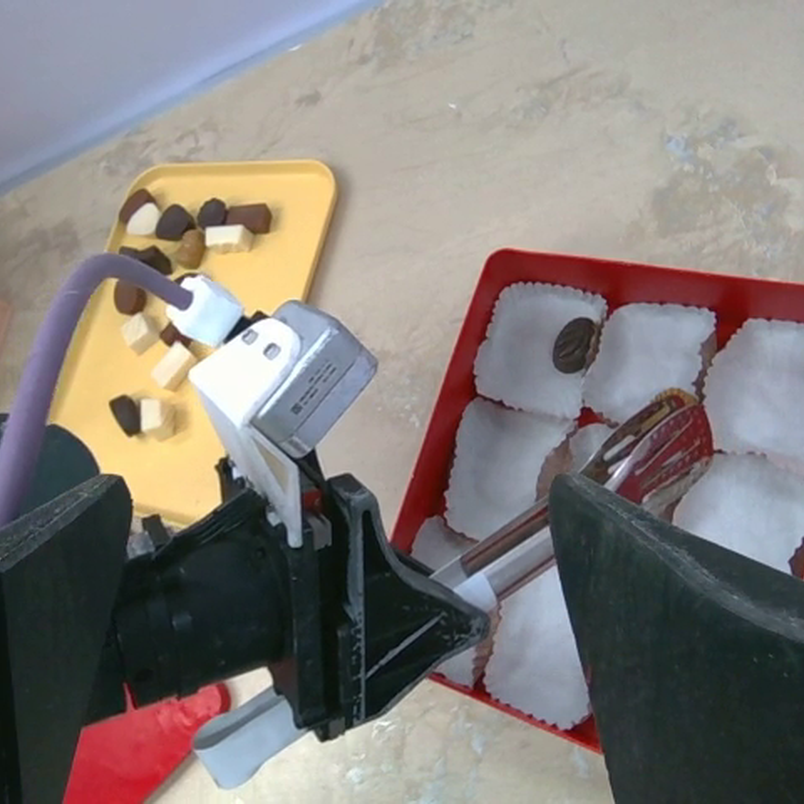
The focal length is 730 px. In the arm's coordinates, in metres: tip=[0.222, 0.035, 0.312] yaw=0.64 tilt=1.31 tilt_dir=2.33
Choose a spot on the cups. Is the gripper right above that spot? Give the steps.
Cups: at (767, 394)
Spot straight below the gripper: (568, 627)
Offset right in the picture ≈ 0.121 m
Offset up in the picture ≈ 0.114 m
Picture right, in the arm's axes = (cos(yaw), sin(yaw)) = (cos(0.64), sin(0.64)) = (0.802, 0.597)
Picture up, in the arm's axes = (-sin(yaw), cos(yaw)) = (-0.597, 0.802)
Move = offset right × picture right + offset up × picture up = 0.121 × (0.802, 0.597) + 0.114 × (-0.597, 0.802) = (0.029, 0.164) m
Goal = tip + move = (0.222, 0.035) + (0.029, 0.164) = (0.251, 0.199) m
Length of the move = √(0.029² + 0.164²) = 0.167 m
Lined up (within 0.02 m)? 0.167 ≥ 0.02, so no
